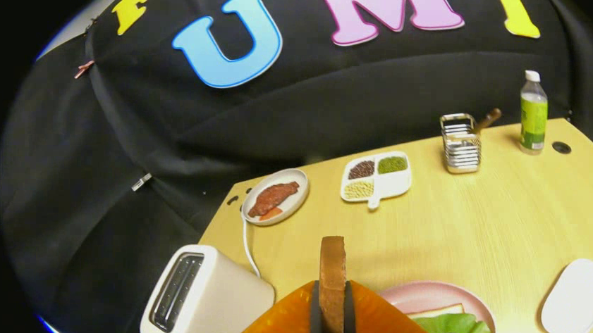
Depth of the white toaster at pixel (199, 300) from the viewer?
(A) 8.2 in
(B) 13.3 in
(A) 8.2 in

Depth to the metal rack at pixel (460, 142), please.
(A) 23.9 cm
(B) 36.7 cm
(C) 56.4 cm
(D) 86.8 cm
(B) 36.7 cm

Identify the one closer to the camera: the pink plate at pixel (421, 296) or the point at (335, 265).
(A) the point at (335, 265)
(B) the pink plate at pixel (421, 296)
(A) the point at (335, 265)

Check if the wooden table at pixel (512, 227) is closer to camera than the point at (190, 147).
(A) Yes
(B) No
(A) Yes

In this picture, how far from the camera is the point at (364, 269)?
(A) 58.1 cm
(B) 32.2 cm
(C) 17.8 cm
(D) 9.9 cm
(B) 32.2 cm

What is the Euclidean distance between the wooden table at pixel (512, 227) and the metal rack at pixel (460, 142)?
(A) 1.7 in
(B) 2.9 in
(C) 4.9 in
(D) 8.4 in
(D) 8.4 in

